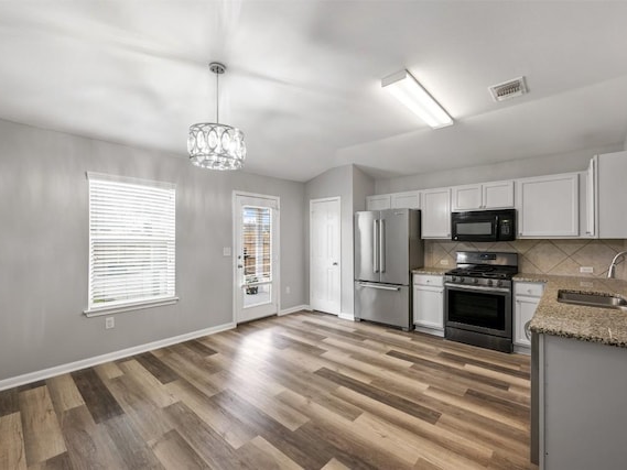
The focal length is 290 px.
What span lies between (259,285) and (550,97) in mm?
4395

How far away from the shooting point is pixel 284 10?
1802mm

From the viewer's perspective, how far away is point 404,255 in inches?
167

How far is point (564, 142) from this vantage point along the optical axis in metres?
3.33

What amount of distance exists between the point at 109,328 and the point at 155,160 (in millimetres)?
2111

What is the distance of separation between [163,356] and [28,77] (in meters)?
2.98

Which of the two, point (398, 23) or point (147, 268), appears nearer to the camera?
point (398, 23)

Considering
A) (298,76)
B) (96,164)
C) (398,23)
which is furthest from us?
(96,164)

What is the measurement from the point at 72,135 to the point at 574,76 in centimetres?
482

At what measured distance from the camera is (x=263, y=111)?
3.16 meters

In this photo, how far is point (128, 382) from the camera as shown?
2878 mm

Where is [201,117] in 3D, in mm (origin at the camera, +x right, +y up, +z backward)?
(-1212, 1276, -3171)

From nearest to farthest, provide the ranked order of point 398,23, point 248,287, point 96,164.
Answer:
point 398,23
point 96,164
point 248,287

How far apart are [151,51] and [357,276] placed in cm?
380

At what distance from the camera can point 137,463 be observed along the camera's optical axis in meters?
1.85

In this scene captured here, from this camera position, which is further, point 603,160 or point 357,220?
point 357,220

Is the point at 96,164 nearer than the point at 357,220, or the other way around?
the point at 96,164

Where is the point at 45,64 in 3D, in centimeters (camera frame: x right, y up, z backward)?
(-205, 131, -227)

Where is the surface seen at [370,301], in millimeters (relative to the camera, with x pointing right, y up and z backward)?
(906, -1040, -4564)

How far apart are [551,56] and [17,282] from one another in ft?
16.4

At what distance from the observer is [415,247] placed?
440cm

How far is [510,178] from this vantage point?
3890mm

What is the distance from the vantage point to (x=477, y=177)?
420 centimetres
